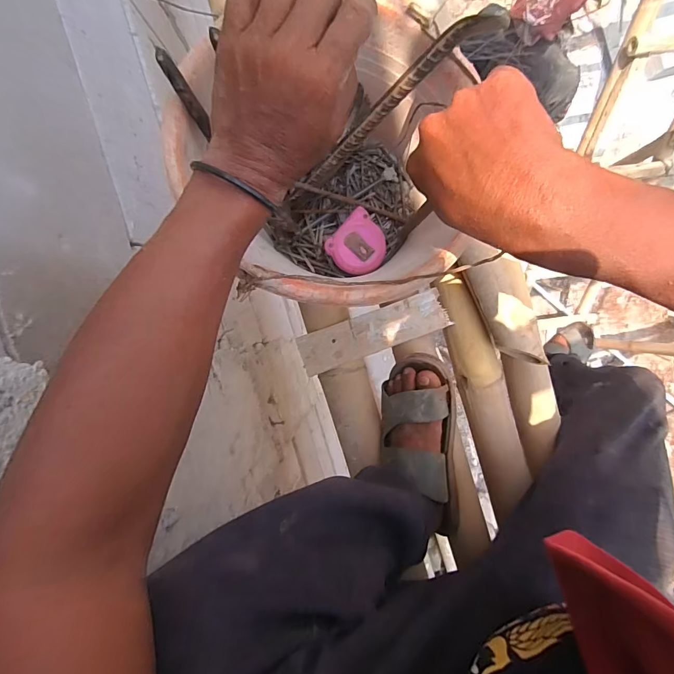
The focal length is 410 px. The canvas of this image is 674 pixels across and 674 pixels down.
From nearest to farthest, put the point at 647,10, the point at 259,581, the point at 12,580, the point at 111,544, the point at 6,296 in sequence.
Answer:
the point at 12,580
the point at 111,544
the point at 259,581
the point at 6,296
the point at 647,10

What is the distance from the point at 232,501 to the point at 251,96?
419 millimetres

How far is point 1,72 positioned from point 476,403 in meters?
0.576

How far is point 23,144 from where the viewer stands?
0.352 m

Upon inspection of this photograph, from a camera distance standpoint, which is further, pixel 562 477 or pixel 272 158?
pixel 562 477

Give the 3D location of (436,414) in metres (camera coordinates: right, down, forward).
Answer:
(0.125, 0.096, 0.495)

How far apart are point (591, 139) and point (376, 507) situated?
1.690 metres

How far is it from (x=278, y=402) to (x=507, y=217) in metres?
0.692

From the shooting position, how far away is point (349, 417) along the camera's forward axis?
55.1cm

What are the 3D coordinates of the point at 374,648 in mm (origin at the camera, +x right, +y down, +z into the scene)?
(26, 208, 274)

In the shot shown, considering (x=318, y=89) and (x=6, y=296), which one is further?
(x=6, y=296)

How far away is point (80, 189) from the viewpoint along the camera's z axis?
1.336ft

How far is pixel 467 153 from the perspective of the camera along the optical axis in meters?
0.211

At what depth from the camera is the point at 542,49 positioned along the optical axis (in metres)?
1.146

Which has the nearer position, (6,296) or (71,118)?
(6,296)

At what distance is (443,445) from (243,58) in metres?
0.441

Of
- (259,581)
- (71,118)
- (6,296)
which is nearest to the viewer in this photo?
(259,581)

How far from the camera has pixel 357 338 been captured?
0.533 meters

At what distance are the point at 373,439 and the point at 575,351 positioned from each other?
716 mm

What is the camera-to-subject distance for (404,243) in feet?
1.645

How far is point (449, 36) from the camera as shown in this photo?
31.9 cm

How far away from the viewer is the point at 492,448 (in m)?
0.532

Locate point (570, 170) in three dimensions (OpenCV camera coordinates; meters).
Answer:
(0.113, -0.080, 0.185)
